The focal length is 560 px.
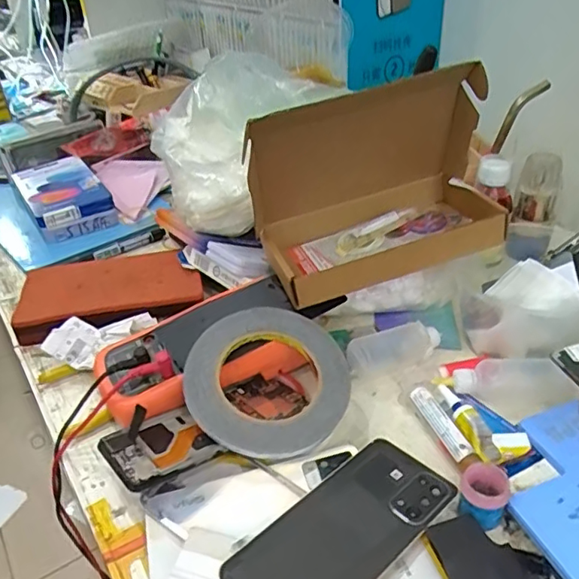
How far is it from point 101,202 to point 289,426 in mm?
484

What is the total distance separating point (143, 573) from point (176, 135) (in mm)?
453

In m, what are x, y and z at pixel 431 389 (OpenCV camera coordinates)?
(0.118, 0.083, 0.466)

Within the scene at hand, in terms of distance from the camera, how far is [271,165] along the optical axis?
1.590ft

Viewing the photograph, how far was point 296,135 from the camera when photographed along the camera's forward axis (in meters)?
0.47

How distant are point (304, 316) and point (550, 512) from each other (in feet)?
0.76

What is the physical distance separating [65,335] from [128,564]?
22.9 centimetres

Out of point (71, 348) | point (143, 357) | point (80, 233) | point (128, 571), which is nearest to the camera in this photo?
point (128, 571)

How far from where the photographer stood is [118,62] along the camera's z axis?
1.10 meters

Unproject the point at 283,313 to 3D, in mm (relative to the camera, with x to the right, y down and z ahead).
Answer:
(-5, 21, 476)

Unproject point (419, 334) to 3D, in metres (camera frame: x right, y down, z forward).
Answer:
(0.116, 0.041, 0.501)

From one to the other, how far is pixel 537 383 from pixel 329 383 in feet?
0.58

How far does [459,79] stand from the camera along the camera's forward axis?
480 mm

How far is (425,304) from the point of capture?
561 millimetres

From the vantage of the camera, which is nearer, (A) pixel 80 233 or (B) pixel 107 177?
(A) pixel 80 233

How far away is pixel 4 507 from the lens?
1.34m

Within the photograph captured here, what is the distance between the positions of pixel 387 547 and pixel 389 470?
0.208 feet

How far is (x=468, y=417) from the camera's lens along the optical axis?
436 mm

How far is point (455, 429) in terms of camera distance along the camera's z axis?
0.42 meters

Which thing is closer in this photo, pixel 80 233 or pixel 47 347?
pixel 47 347

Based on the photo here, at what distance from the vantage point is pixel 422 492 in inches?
14.96

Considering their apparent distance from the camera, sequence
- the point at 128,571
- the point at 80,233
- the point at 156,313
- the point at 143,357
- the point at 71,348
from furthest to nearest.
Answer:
the point at 80,233, the point at 156,313, the point at 71,348, the point at 143,357, the point at 128,571

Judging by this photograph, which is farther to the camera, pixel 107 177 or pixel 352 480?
pixel 107 177
